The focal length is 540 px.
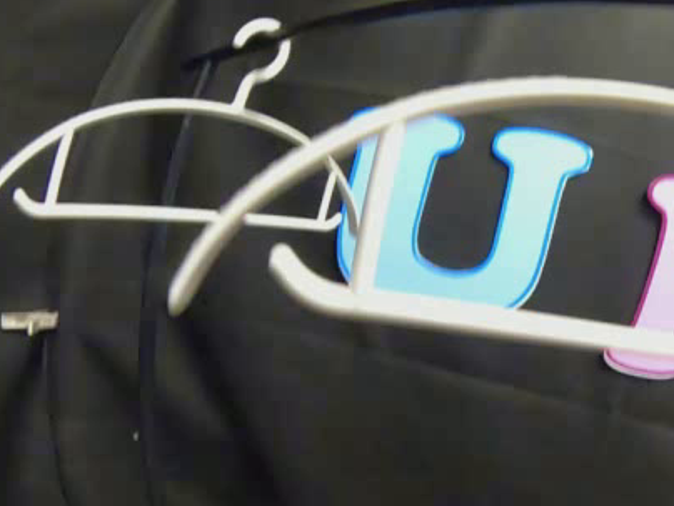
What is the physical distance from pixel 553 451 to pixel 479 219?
376mm

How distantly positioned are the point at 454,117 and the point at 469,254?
8.41 inches

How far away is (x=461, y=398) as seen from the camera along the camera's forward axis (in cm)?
68.0

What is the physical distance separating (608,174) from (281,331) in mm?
512

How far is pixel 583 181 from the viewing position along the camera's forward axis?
0.636m

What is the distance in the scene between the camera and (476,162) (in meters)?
0.683

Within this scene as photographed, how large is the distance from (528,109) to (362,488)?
2.150ft

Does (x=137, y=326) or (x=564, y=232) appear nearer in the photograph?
(x=564, y=232)

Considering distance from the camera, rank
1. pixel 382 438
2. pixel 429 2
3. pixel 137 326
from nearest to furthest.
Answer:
pixel 429 2 → pixel 382 438 → pixel 137 326

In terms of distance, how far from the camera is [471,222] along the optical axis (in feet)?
2.242

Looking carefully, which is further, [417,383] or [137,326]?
[137,326]

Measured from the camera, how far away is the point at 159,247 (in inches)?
21.25

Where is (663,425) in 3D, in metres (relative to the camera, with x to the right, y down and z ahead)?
(0.431, 0.259, 0.580)

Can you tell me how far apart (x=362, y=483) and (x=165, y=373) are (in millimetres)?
387

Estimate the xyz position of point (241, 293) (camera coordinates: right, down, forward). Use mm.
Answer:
(-146, 60, 797)

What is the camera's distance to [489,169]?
67.7 centimetres

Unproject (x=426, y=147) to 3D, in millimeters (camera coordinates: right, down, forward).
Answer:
(110, -161, 706)

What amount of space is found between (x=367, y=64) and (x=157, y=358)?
0.599m

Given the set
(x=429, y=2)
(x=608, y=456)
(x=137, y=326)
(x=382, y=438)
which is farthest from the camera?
(x=137, y=326)

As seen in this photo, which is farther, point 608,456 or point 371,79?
point 371,79

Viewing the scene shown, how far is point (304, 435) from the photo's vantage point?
763 millimetres

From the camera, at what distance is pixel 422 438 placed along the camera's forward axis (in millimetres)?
698

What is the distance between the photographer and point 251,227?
79.0 centimetres
